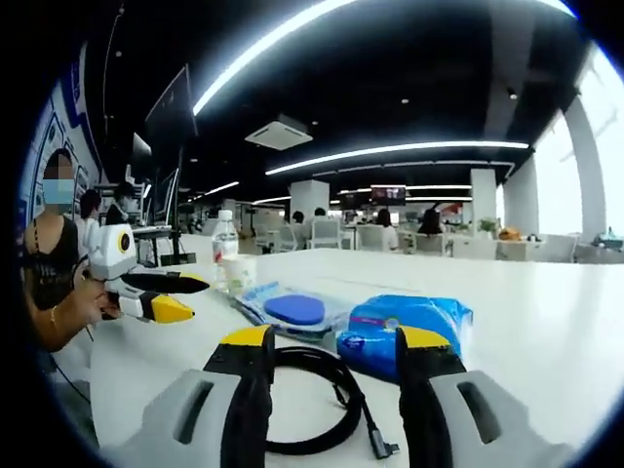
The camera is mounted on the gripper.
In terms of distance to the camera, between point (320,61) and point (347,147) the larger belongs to point (347,147).
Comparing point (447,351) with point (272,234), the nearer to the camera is point (447,351).
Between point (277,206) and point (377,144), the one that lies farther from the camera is point (277,206).
